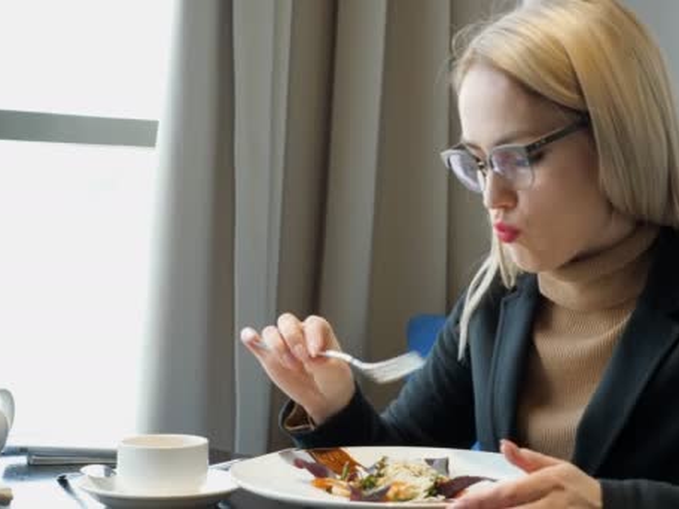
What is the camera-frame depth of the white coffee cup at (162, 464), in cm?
100.7
